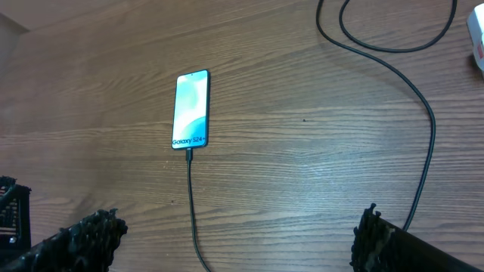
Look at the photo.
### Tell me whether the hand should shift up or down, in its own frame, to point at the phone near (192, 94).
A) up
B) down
B

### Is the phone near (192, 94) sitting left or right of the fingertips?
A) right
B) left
B

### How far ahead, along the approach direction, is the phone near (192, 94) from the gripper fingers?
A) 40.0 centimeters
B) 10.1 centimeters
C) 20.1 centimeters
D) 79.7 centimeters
A

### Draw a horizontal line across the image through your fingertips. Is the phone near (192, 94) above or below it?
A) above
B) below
A

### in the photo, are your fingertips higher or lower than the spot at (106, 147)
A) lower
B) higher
A

